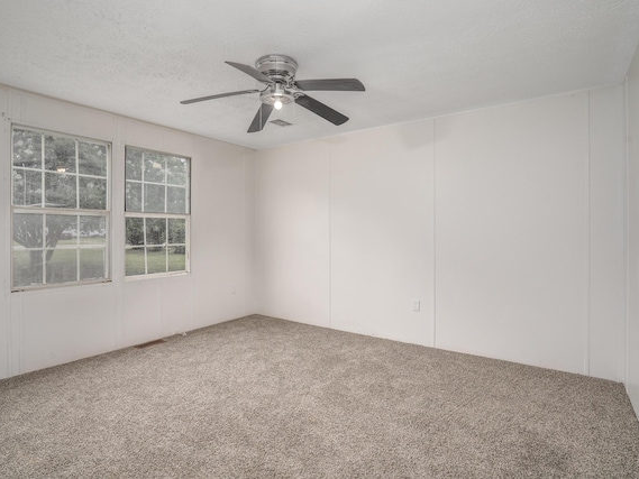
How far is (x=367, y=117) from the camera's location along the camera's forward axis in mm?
3875

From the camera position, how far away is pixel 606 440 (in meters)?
2.18

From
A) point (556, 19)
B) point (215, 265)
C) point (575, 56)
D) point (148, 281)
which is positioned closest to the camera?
point (556, 19)

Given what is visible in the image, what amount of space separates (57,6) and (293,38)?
4.44 ft

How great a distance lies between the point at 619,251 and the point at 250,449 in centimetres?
326

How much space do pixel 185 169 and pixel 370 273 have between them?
2.73 meters

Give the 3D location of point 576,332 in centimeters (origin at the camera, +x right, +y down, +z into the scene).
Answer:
(228, 83, 317)

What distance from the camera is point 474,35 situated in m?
2.27

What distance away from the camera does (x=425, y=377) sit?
310 centimetres

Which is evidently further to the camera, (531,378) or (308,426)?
(531,378)

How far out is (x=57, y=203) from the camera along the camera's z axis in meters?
3.31

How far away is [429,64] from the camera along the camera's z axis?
2660 millimetres

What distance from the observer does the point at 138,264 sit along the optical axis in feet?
13.1

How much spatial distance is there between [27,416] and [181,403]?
1014 millimetres

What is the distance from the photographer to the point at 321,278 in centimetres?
479

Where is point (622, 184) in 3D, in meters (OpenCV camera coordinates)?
(2.50, -0.45, 2.96)

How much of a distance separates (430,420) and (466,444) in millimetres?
299

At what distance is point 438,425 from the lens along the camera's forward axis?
2.33 m

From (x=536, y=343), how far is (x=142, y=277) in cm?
422

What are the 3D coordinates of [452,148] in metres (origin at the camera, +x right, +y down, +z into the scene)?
(1.41, -0.97, 3.78)

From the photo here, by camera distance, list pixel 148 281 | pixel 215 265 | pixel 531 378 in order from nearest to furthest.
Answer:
1. pixel 531 378
2. pixel 148 281
3. pixel 215 265

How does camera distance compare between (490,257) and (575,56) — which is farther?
(490,257)

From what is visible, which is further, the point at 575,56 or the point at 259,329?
the point at 259,329
